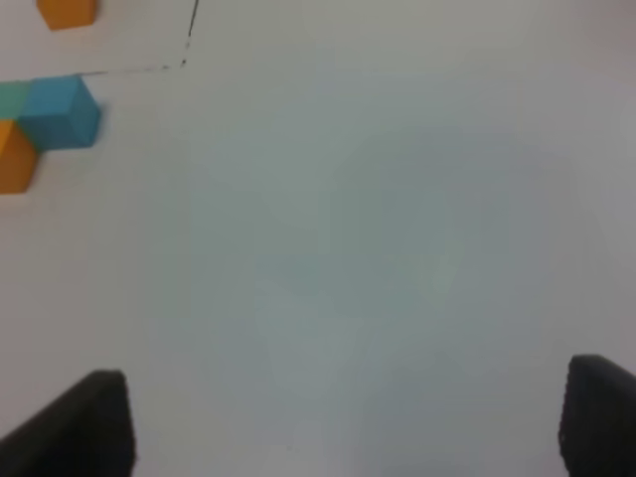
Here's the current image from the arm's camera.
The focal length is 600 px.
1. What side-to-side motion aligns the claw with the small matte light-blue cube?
That's 0.175 m left.
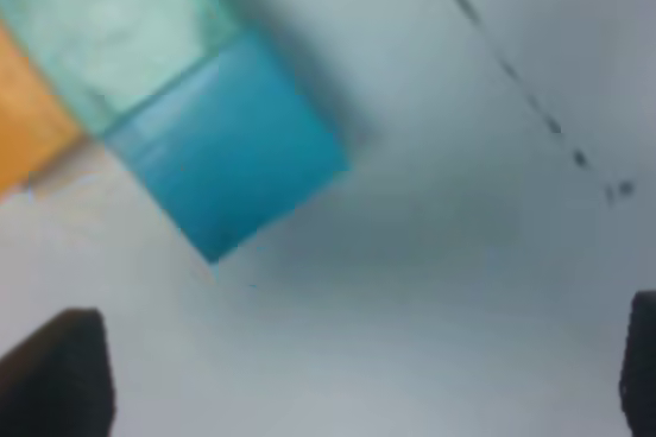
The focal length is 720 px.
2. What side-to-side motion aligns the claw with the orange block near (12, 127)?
That's 0.070 m left.
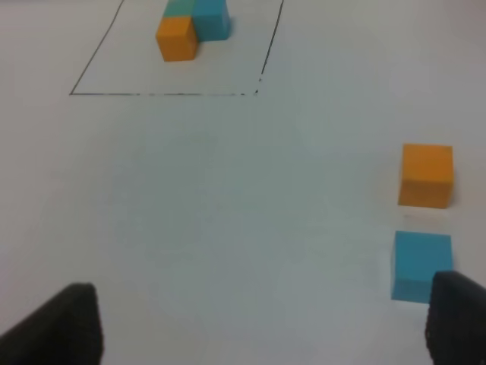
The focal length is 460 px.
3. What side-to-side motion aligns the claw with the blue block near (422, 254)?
That's 0.131 m right.
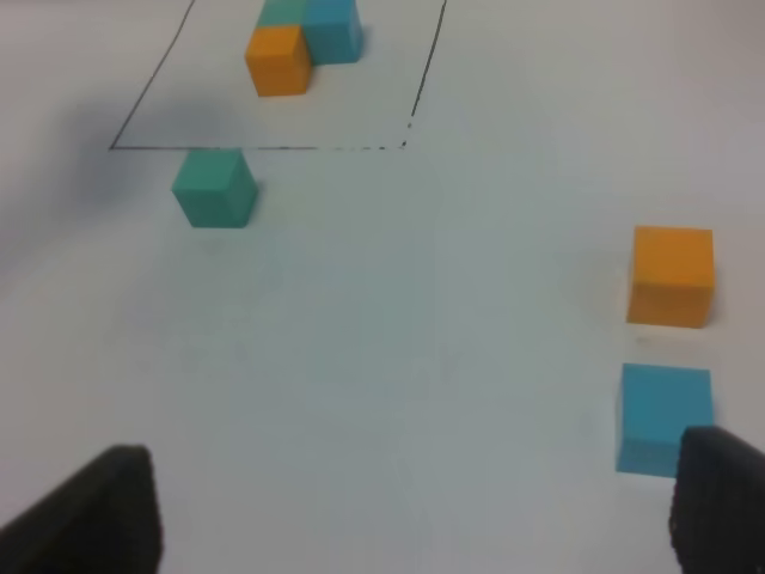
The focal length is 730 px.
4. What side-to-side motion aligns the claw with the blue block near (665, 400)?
That's 0.131 m right.
